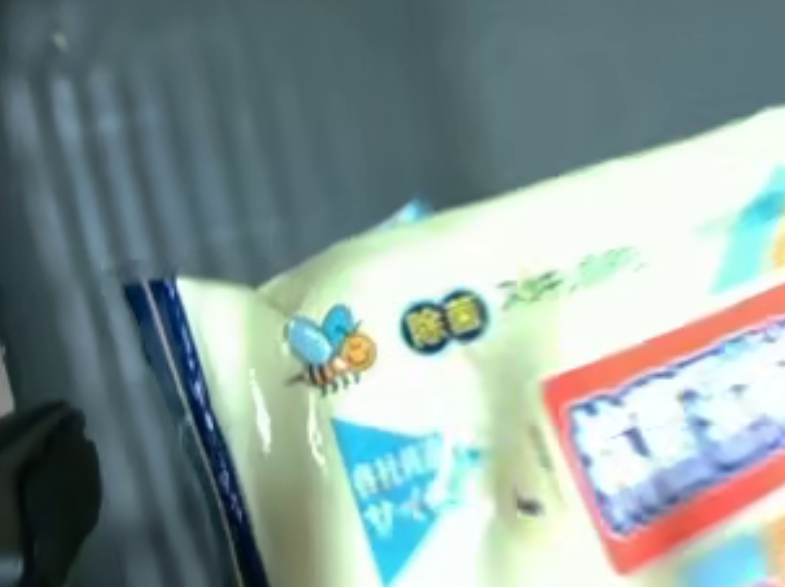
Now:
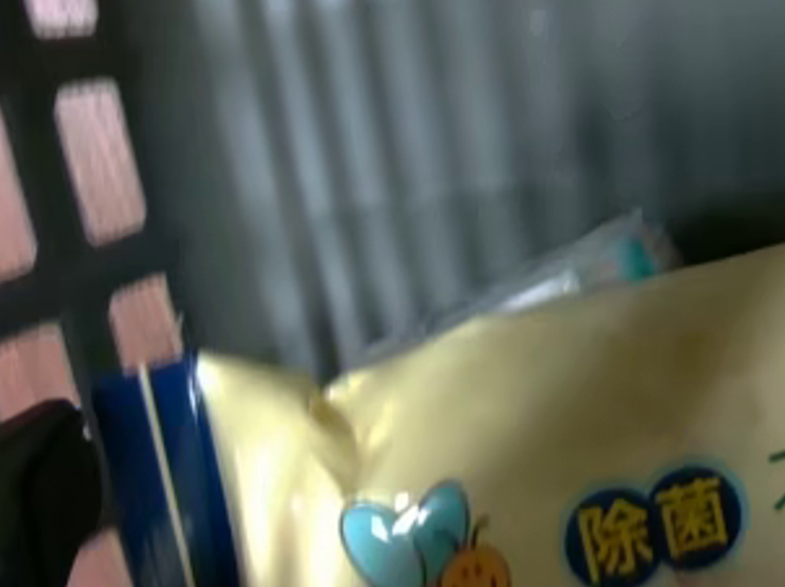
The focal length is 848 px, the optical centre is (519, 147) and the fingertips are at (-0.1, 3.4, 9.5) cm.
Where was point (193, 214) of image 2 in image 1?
[7, 277]
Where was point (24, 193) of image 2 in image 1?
out of view
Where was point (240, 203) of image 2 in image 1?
[43, 264]
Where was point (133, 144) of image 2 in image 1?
out of view
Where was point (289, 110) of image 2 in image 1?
[79, 200]
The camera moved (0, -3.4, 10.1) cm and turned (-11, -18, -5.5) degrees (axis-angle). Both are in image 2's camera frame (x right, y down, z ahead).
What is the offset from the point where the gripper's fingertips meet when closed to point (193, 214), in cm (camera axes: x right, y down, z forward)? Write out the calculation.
Match in image 1: (7, 277)
Lens distortion: small
Without the rotation = (7, 277) rotated by (11, 18, 5.5) degrees = (322, 75)
Parallax in y = 75 - 214 = -139 px
Pixels from centre = 75 - 147 = -72 px
Depth = (focal length * move down - pixels from centre * move ahead) / parallax = (848 * (-3.4) - (-72) * 10.1) / (-139) = (-2883.2 - (-727.2)) / (-139) = -2156 / (-139) = 15.5 cm
Right of the camera = (x - centre x) * depth / focal length = (193 - 519) * 15.5 / 848 = -6.0 cm
Down from the camera = (y - centre y) * depth / focal length = (214 - 147) * 15.5 / 848 = 1.2 cm
From the fingertips = (right, down, depth) - fingertips = (-6.0, 1.2, 15.5) - (-0.1, 3.4, 9.5) = (-5.9, -2.2, 6.0) cm
Would closing now pinch that exact spot? no
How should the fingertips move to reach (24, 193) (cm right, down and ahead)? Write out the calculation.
Match in image 1: out of view, so can't triangulate
Depth by eye ~ 12.8 cm
Right of the camera = (x - centre x) * depth / focal length = (24 - 519) * 12.8 / 848 = -7.5 cm
Down from the camera = (y - centre y) * depth / focal length = (193 - 147) * 12.8 / 848 = 0.7 cm
From the fingertips = (right, down, depth) - fingertips = (-7.5, 0.7, 12.8) - (-0.1, 3.4, 9.5) = (-7.4, -2.7, 3.3) cm
Would closing now pinch that exact spot? no
